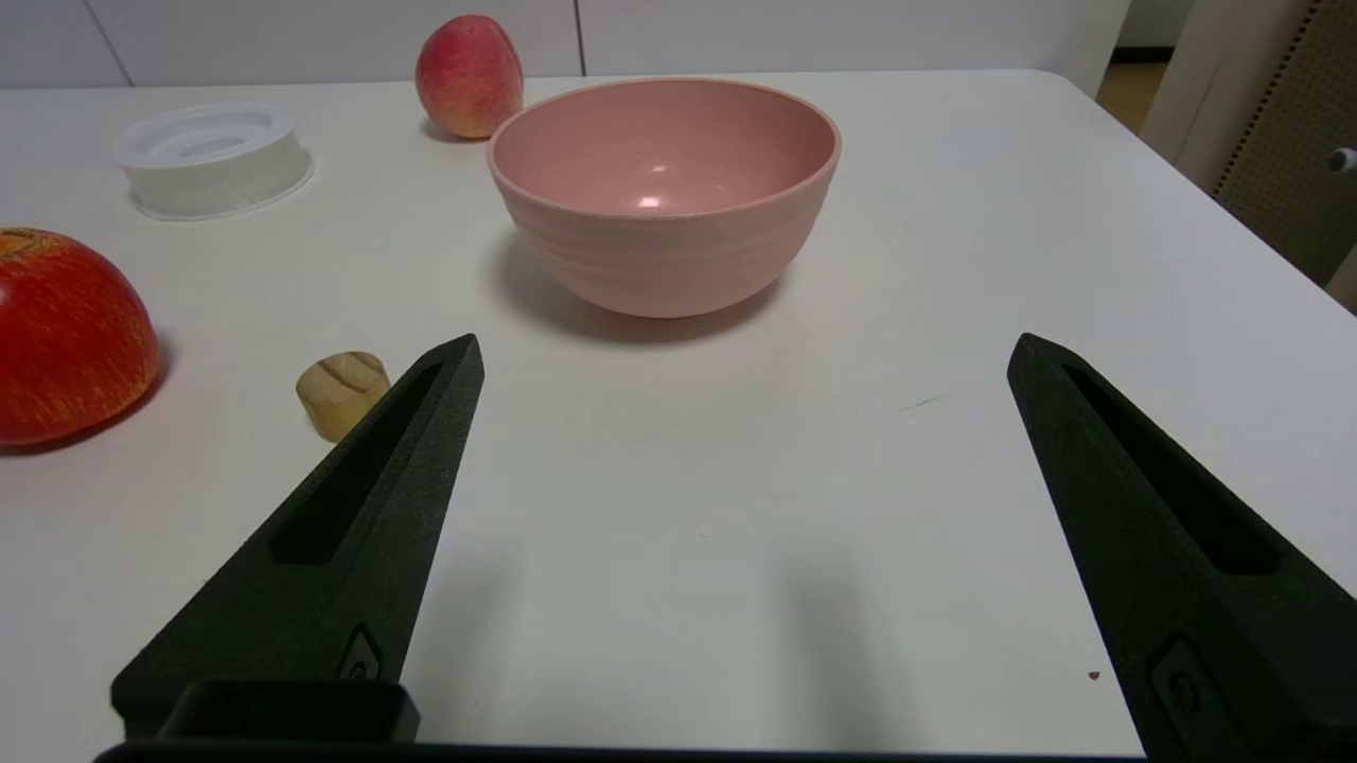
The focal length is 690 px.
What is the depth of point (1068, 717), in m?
0.18
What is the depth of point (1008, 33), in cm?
56.1
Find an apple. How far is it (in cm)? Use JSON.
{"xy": [66, 332], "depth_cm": 24.9}
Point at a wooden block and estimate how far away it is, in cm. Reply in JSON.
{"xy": [342, 391], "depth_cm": 25.6}
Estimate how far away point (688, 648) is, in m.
0.20
